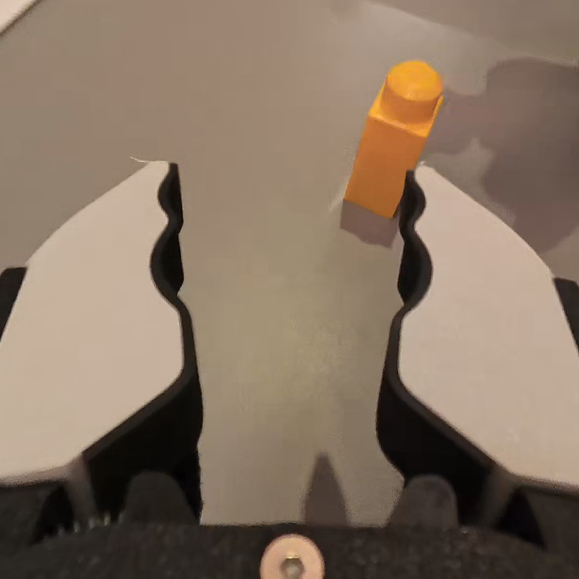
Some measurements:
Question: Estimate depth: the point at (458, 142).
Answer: 13 in.

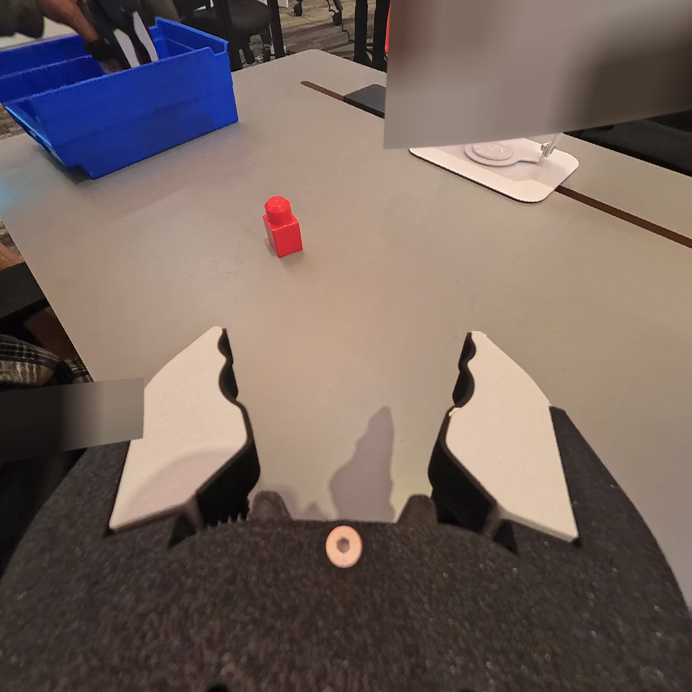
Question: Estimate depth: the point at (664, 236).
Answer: 14 in.

